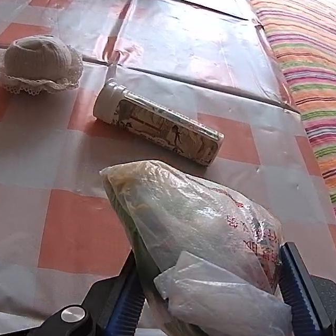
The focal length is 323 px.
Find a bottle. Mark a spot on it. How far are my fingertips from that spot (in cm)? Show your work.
Where the fingertips would meet: at (211, 259), depth ≈ 13.1 cm
Bottle: at (158, 129), depth ≈ 24.0 cm
Ahead = object depth - fingertip depth = 24.0 - 13.1 = 10.9 cm
Right of the fingertips ≈ -4.1 cm
Down from the fingertips ≈ -7.0 cm
Total distance = sqrt(ahead^2 + right^2 + down^2) = sqrt(10.9^2 + (-4.1)^2 + (-7.0)^2) = 13.6 cm
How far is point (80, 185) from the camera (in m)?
0.21
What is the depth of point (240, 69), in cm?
39.3
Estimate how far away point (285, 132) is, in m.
0.34
